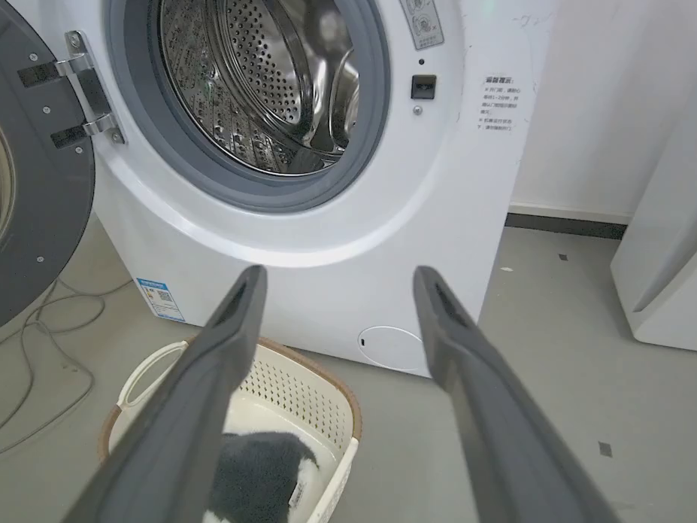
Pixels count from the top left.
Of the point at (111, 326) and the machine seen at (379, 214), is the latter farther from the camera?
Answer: no
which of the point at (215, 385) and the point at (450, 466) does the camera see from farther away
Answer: point at (450, 466)
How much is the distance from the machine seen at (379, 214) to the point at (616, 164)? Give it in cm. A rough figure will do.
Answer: 66
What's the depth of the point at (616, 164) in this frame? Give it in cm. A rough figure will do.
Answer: 80
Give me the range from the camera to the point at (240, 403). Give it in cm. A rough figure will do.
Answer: 63
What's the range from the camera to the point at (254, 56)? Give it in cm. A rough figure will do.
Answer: 74
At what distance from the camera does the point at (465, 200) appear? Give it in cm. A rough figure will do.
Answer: 40
